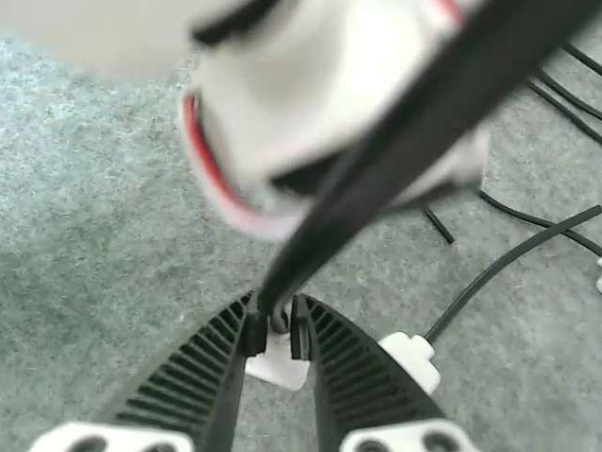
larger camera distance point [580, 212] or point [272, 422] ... point [580, 212]
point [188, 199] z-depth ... 0.22 m
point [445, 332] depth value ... 0.21 m
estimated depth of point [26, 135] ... 0.22 m
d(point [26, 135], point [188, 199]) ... 0.09 m
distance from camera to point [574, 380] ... 0.21 m
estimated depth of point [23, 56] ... 0.24 m
